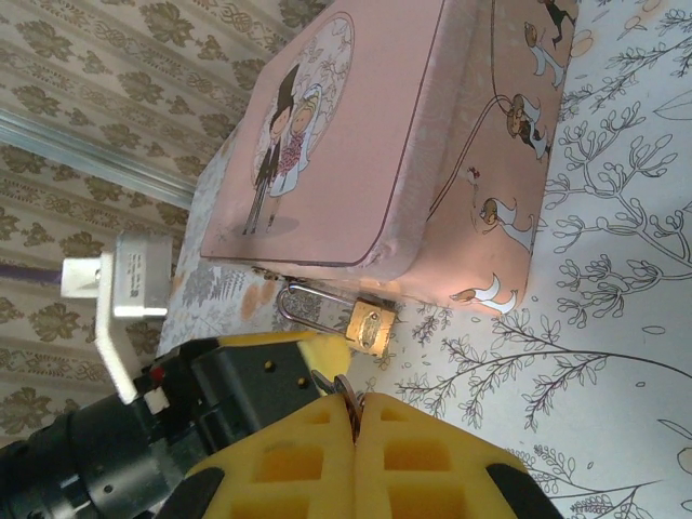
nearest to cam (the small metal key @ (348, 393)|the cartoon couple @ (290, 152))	the small metal key
